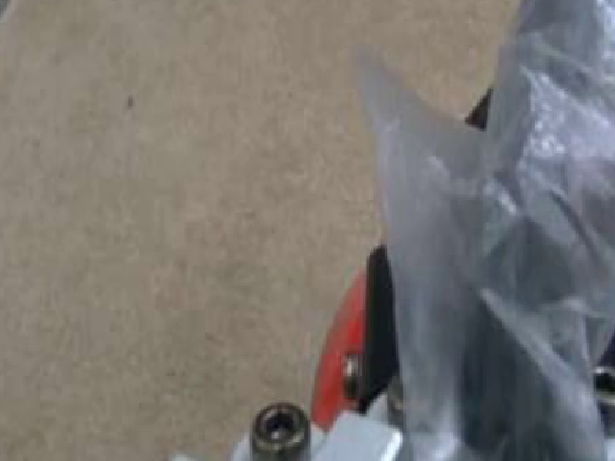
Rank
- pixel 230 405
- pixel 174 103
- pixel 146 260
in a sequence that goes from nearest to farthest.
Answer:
pixel 230 405 < pixel 146 260 < pixel 174 103

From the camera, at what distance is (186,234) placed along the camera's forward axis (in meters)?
0.54

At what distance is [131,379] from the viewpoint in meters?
0.49

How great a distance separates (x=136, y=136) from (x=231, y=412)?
21.5 centimetres

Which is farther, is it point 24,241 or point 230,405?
point 24,241

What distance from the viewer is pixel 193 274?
524mm

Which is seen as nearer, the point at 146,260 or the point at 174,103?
the point at 146,260

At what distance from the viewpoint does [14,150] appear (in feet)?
1.96

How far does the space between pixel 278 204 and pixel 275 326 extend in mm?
83

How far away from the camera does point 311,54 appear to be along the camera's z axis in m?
0.62

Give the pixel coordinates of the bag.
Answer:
(555, 193)

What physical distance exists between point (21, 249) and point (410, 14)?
0.36m

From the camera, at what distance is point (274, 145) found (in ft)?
1.88

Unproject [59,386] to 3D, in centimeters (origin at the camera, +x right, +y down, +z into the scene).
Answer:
(-16.9, 8.1, 49.5)

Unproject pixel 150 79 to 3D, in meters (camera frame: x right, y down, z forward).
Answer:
(-0.136, -0.101, 0.622)

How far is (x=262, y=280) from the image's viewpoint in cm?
51.6

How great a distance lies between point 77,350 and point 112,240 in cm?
7.2

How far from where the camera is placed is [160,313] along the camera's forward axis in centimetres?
51.3
